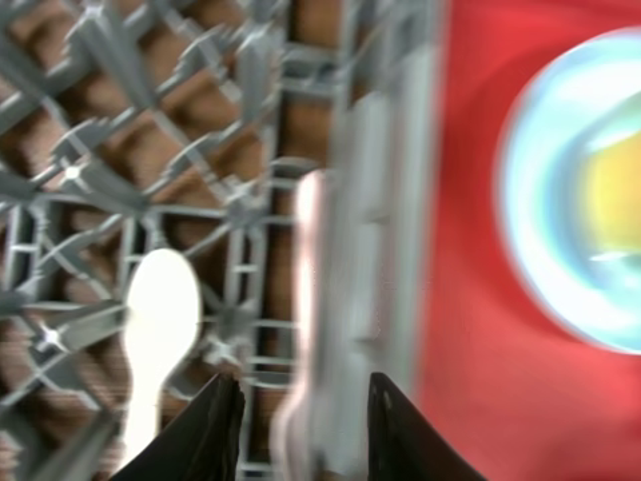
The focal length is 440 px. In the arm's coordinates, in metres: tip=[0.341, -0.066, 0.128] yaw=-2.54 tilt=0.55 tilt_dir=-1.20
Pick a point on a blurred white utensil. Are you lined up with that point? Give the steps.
Blurred white utensil: at (307, 254)
Where the gripper would land: (268, 327)
Offset right in the picture ≈ 0.019 m
Offset up in the picture ≈ 0.036 m
Picture right, in the arm's axes = (cos(yaw), sin(yaw)) = (cos(-2.54), sin(-2.54)) = (-0.824, -0.566)
Picture up, in the arm's axes = (-sin(yaw), cos(yaw)) = (0.566, -0.824)
Move = offset right × picture right + offset up × picture up = 0.019 × (-0.824, -0.566) + 0.036 × (0.566, -0.824) = (0.005, -0.040) m
Goal = tip + move = (0.341, -0.066) + (0.005, -0.040) = (0.346, -0.106) m
Length of the move = √(0.005² + (-0.040)²) = 0.040 m
Lined up (within 0.02 m)? 0.040 ≥ 0.02, so no
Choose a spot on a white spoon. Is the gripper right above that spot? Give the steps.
White spoon: at (156, 333)
Where the gripper would land: (268, 327)
Offset right in the picture ≈ -0.049 m
Offset up in the picture ≈ 0.000 m
Picture right, in the arm's axes = (cos(yaw), sin(yaw)) = (cos(-2.54), sin(-2.54)) = (-0.824, -0.566)
Picture up, in the arm's axes = (-sin(yaw), cos(yaw)) = (0.566, -0.824)
Move = offset right × picture right + offset up × picture up = -0.049 × (-0.824, -0.566) + 0.000 × (0.566, -0.824) = (0.040, 0.028) m
Goal = tip + move = (0.341, -0.066) + (0.040, 0.028) = (0.381, -0.038) m
Length of the move = √(0.040² + 0.028²) = 0.049 m
Lined up (within 0.02 m)? 0.049 ≥ 0.02, so no
